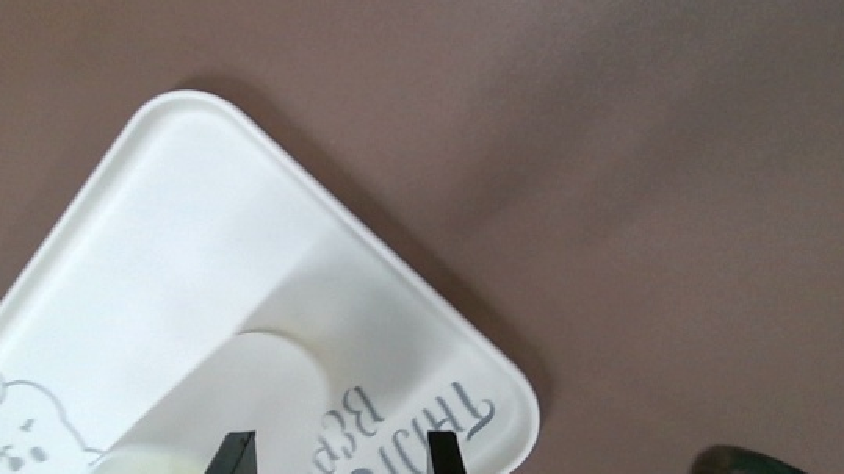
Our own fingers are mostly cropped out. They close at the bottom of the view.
### How far in front of the end effector tip, along its axis, is the cup @ column 265, row 385? (Unit: centimeters)
7.9 centimeters along the approach axis.

### How far left/right must the TCP travel to sit in line with the cup @ column 265, row 385? (Unit: centimeters)
Something like 3.4 centimeters left.

